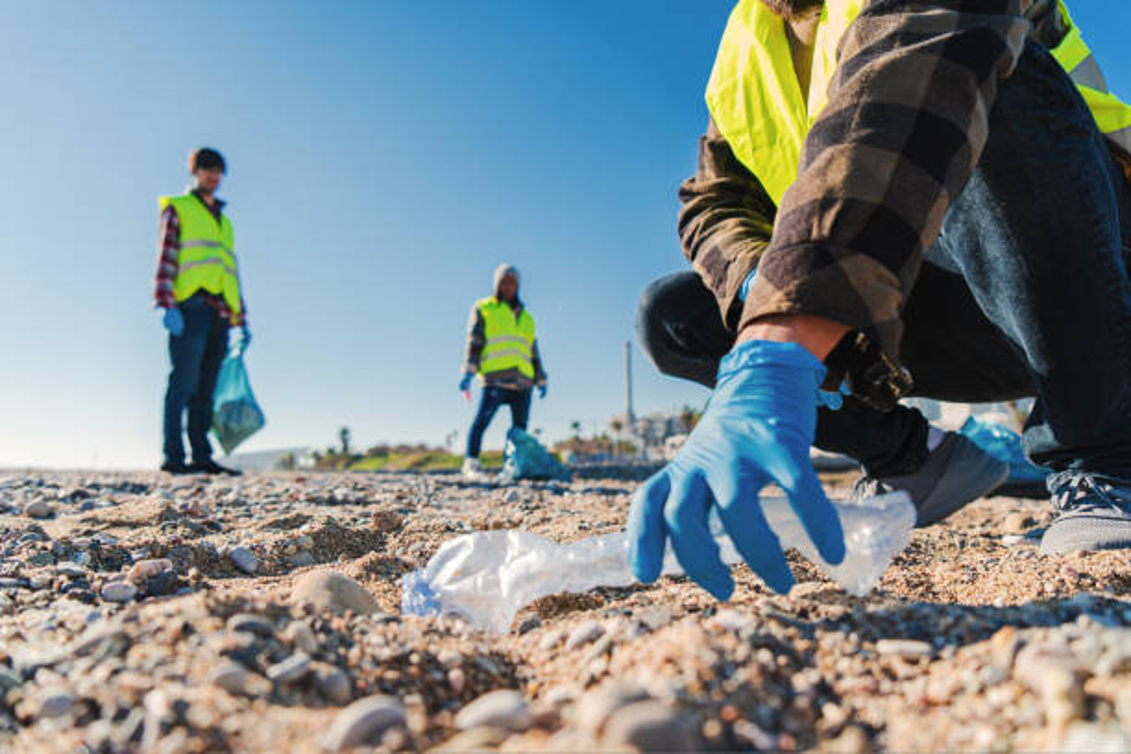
Is the person holding blue bag located at (196,307) in excess of 10 meters from the lens? No
Need depth of the checkered sleeve located at (167,257) from the camera. I need it in m. 4.69 meters
How far away does the dark trousers located at (193,379) sit from the point where this was shot in m? 4.65 meters
